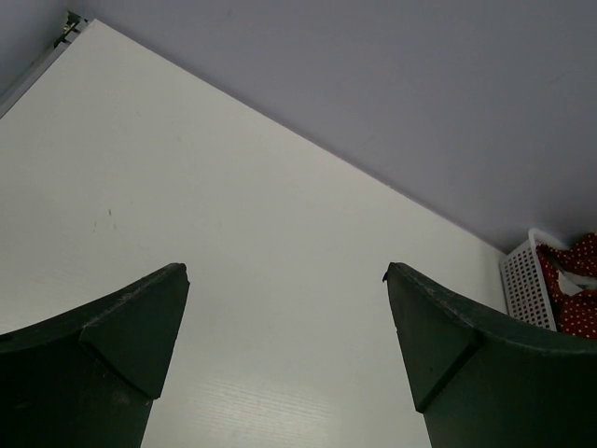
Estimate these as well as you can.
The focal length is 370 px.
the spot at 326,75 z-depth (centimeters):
57.2
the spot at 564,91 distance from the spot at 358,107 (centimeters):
30.2
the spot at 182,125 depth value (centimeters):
54.4
